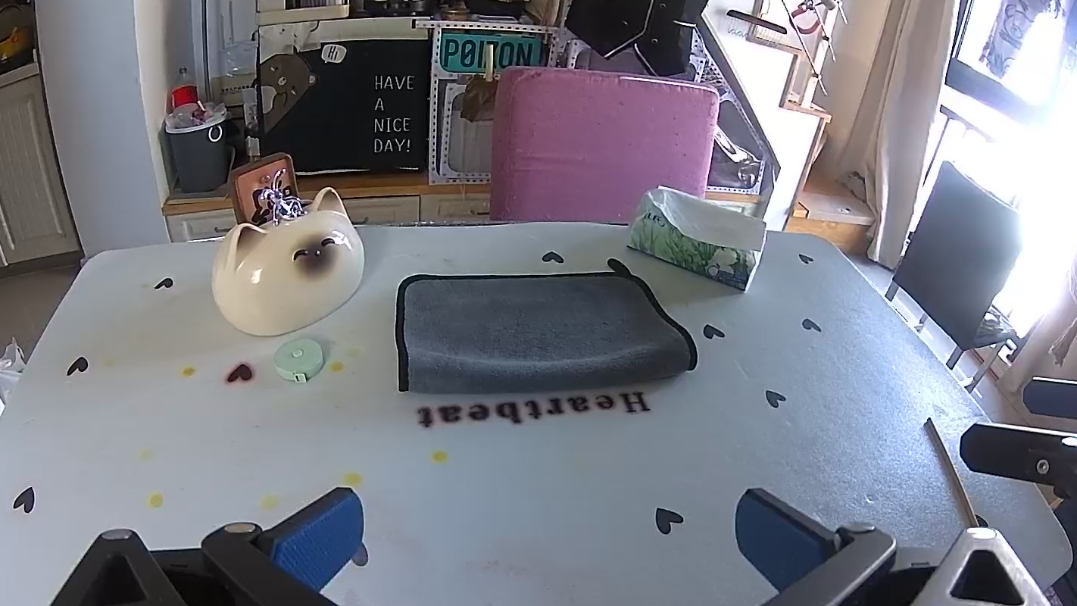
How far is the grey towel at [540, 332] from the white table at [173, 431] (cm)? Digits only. 38.2
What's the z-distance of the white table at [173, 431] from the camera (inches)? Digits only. 17.1
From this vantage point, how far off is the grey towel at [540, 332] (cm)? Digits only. 58.9
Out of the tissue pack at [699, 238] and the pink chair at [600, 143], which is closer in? tissue pack
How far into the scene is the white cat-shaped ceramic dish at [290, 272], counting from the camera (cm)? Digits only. 51.7
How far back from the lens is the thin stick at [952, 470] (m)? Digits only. 0.519
